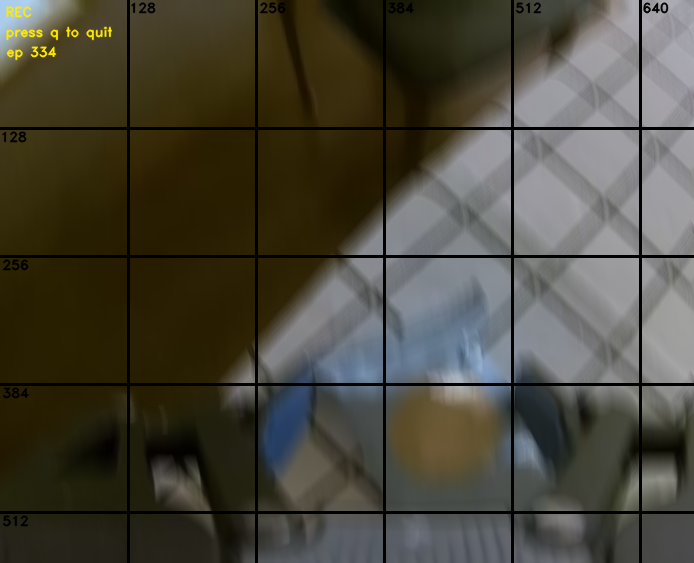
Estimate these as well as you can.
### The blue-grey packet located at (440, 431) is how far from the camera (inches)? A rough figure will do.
5 in

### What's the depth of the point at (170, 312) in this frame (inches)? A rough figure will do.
38 in

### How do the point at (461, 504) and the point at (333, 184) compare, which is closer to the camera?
the point at (461, 504)

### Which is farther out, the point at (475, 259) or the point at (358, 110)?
the point at (358, 110)

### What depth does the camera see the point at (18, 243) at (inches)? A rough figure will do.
41 in

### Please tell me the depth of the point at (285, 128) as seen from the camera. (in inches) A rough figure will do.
42 in

